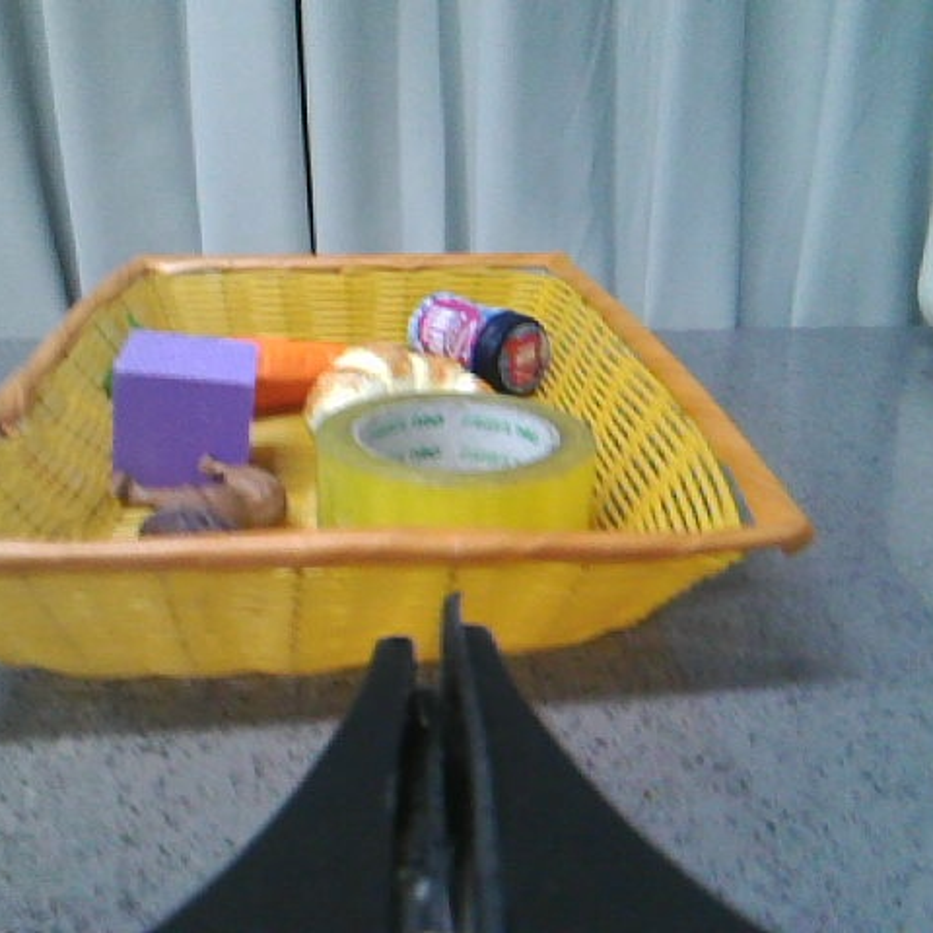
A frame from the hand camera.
Imagine walking toward the camera from a point far beyond both objects along its line of sight. Which would you reach first, the tape near (378, 486) or the small jar near (498, 345)? Answer: The small jar.
Starting at the camera, which would the arm touch after the longer straight move, the small jar near (498, 345) or the tape near (378, 486)? Answer: The small jar.
Turned upside down by a half turn, would the image show the yellow basket near (24, 601) in its right half? Answer: Yes.
